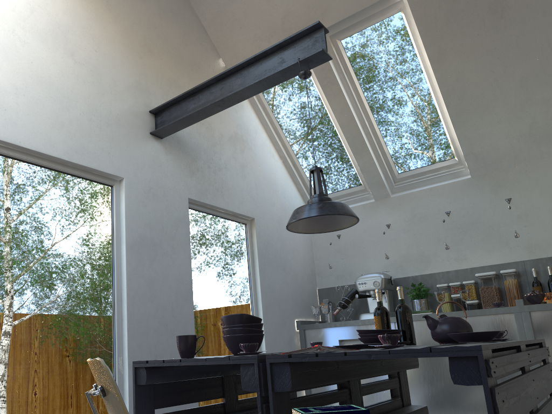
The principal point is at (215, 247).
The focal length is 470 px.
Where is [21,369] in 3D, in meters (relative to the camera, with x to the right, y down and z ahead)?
(-1.16, 0.72, 2.77)

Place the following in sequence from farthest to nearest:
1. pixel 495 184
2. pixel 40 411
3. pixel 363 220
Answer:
pixel 363 220, pixel 495 184, pixel 40 411

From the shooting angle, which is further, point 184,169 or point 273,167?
point 273,167

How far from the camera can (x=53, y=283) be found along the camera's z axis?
9.94ft

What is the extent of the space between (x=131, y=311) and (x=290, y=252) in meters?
2.39

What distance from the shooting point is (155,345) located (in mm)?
3471

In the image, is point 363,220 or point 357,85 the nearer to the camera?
point 357,85

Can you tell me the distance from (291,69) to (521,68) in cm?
220

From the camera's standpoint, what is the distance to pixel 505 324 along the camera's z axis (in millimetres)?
3815

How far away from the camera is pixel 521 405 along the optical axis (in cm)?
161

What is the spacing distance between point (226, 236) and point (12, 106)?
7.24ft

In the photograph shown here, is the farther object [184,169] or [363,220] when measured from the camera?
[363,220]

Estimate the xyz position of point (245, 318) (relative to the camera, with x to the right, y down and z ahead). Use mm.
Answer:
(137, 367, 2436)

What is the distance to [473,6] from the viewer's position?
3753 millimetres

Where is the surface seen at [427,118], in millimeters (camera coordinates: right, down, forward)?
(2067, -1255, 4611)

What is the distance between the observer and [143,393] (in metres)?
2.36

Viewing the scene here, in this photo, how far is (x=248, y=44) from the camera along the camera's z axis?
4688 mm

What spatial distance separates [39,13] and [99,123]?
807 mm

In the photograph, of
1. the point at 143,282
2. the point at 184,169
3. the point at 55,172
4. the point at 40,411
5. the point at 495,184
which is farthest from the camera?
the point at 495,184

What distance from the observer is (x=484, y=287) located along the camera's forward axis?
14.1 ft

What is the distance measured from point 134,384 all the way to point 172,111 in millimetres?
2303

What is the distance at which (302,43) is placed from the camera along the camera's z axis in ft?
10.0

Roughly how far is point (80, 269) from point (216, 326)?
4.68 feet
